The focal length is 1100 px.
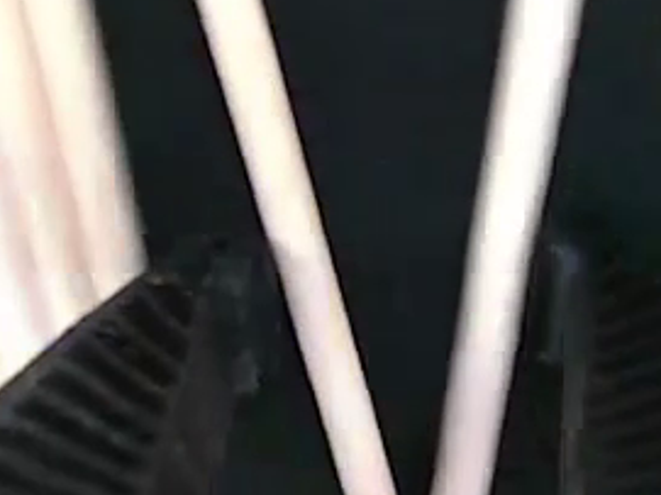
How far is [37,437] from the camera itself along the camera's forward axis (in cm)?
9.8

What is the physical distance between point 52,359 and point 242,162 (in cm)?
2.8

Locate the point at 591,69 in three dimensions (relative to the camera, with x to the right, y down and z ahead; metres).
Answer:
(0.027, -0.018, 0.113)

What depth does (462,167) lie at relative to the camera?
119 mm

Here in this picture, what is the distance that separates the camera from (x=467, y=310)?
128 millimetres

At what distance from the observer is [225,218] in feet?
0.402

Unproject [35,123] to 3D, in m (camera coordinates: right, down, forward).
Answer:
(-0.031, -0.013, 0.116)

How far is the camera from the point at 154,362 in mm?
106

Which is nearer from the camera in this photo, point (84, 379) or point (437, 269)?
point (84, 379)

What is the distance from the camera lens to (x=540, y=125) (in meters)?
0.115

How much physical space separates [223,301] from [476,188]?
0.030 m

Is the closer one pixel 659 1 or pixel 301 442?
pixel 659 1

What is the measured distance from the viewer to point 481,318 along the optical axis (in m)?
0.128

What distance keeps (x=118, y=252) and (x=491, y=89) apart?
45 mm

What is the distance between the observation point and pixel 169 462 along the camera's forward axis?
0.328ft

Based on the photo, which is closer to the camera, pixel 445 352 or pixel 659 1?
pixel 659 1

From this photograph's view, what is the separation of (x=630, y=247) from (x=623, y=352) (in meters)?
0.024

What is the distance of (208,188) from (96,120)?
1.4 cm

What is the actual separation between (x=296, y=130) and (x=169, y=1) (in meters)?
0.019

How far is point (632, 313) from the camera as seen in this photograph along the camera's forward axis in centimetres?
10.7

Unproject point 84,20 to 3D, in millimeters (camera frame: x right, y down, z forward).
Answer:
(-25, -23, 111)
